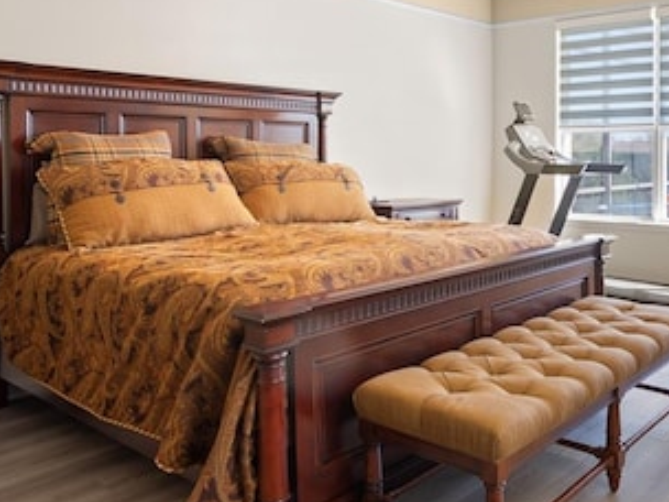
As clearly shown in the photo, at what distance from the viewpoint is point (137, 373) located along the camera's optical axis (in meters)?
2.45

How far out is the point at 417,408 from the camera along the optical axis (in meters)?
1.95

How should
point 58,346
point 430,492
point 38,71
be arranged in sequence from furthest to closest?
1. point 38,71
2. point 58,346
3. point 430,492

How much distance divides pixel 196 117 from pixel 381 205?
1367 mm

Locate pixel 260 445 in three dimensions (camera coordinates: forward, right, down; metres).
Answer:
(1.98, -0.18, 0.51)

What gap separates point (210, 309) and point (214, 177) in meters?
1.58

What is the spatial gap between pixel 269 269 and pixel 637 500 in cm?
145

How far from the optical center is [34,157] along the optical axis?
3.61 m

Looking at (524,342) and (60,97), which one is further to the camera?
(60,97)

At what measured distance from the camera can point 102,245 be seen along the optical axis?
123 inches

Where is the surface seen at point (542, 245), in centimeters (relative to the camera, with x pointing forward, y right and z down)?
(299, 94, -2)

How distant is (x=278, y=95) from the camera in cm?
451

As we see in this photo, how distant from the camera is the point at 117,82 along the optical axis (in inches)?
151

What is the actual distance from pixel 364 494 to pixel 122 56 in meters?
2.80

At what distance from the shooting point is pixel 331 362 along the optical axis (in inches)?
84.4

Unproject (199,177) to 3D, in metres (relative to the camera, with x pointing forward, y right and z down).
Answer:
(3.55, -0.64, -0.38)

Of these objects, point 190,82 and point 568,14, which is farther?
point 568,14

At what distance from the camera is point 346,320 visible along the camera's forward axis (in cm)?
217

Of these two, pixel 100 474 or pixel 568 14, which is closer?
pixel 100 474

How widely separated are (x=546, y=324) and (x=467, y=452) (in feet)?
3.21

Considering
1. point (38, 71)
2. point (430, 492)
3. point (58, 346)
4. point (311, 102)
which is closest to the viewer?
point (430, 492)

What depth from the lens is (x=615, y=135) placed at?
5387 mm

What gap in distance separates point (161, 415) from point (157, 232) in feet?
3.70
